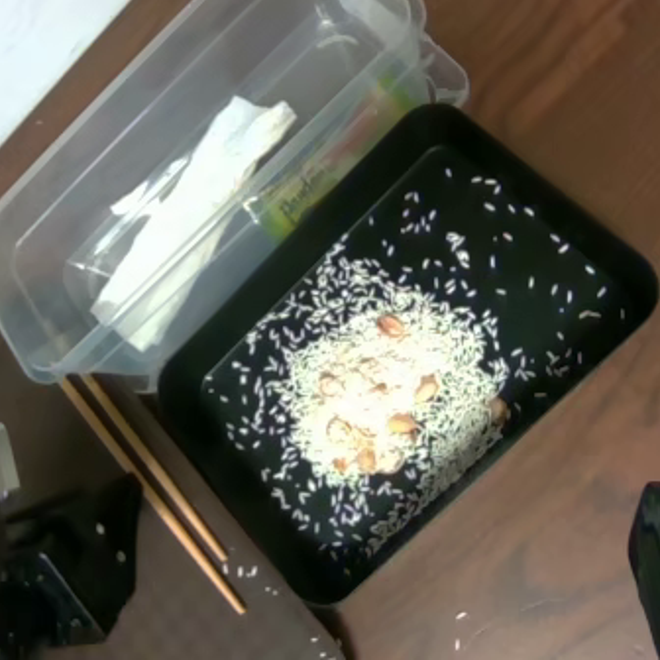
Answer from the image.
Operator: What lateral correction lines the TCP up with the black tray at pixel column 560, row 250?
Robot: Right: 0.152 m.
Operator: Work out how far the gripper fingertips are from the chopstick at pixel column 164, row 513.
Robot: 0.381 m.
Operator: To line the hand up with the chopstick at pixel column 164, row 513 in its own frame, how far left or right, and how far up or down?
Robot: Left: 0.103 m, down: 0.247 m.
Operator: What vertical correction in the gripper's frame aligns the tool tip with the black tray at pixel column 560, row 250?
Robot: Down: 0.060 m.
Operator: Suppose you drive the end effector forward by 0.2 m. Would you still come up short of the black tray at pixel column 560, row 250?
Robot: Yep.
